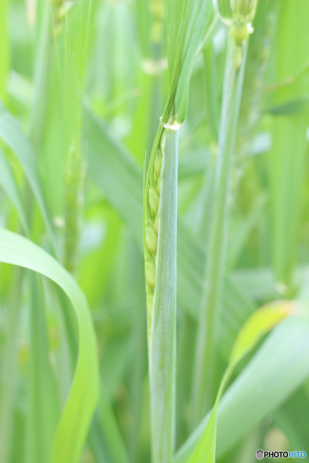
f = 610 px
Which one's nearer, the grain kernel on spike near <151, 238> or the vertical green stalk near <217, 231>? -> The grain kernel on spike.
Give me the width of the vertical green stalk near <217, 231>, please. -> Approximately 5 mm.
